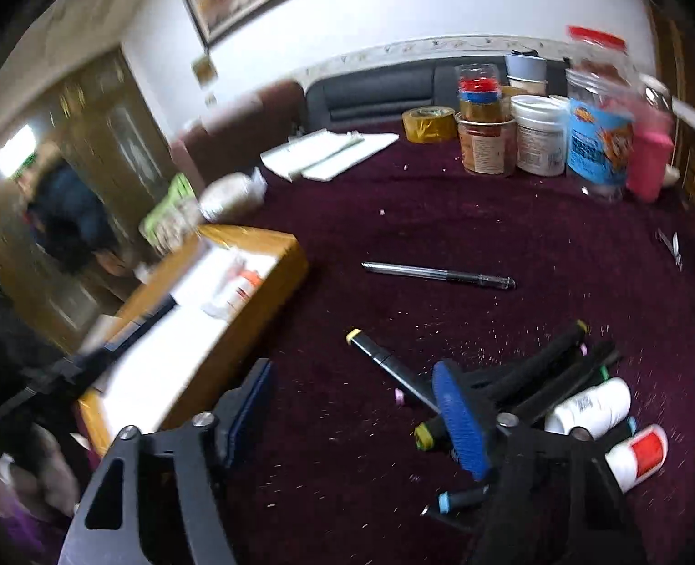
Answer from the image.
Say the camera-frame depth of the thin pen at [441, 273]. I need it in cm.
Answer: 24.0 cm
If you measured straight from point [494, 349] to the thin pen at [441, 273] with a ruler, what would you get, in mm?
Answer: 86 mm
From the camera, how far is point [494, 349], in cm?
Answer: 18.0 cm
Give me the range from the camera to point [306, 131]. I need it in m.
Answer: 1.538 m
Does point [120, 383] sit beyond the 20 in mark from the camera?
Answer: nope
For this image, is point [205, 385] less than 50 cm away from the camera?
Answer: yep
